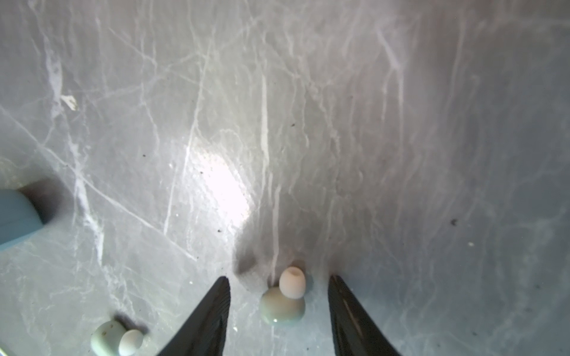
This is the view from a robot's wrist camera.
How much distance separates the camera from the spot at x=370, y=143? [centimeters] 7.6
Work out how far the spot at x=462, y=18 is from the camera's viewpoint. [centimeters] 6.2
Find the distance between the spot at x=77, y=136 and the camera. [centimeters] 9.6
